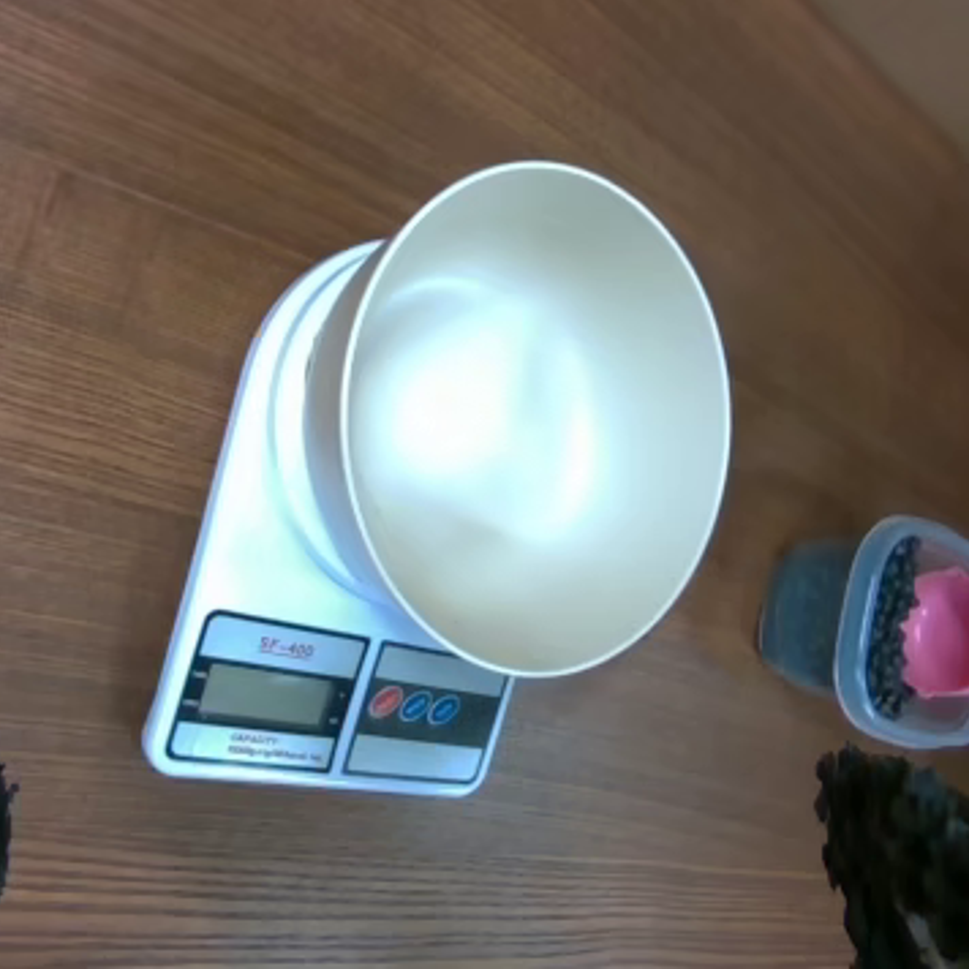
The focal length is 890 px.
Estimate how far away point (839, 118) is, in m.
0.54
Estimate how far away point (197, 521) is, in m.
0.33
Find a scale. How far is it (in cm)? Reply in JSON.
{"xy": [317, 698], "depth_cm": 33.7}
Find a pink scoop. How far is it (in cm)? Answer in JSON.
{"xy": [964, 641], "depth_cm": 48.7}
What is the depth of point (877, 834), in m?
0.09
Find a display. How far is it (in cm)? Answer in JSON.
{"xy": [257, 695], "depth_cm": 32.4}
